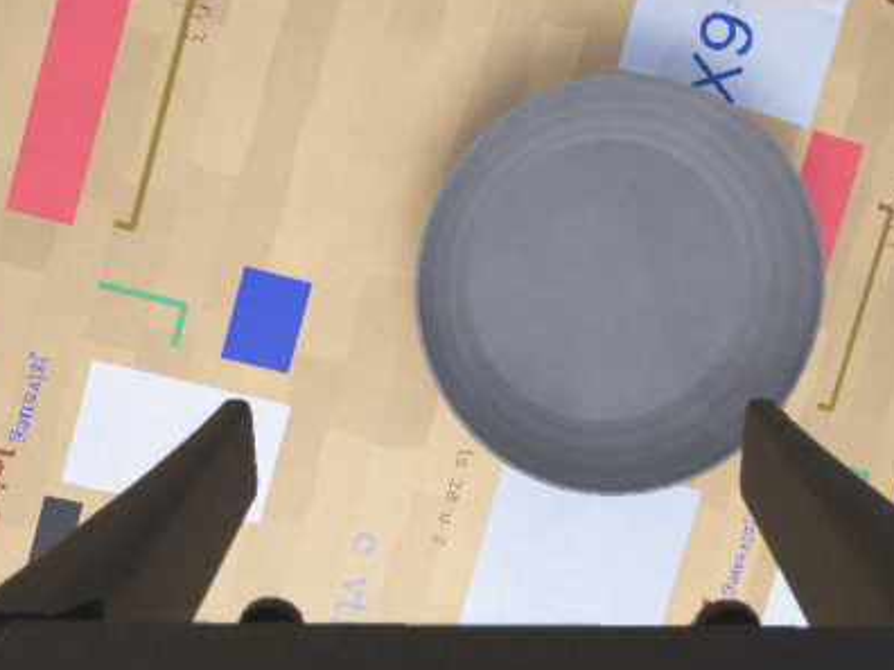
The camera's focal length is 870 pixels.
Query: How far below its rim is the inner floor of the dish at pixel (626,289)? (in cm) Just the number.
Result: 2.1
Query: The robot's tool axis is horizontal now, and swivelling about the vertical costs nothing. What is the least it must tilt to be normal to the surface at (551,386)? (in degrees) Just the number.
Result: 90
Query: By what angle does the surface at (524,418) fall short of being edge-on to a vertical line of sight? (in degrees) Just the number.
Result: 55
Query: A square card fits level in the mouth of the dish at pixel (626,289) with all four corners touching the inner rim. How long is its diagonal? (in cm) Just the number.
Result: 14.3
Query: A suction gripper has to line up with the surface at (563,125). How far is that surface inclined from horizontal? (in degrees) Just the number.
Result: 37
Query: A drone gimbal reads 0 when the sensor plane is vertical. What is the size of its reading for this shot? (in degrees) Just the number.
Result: 78
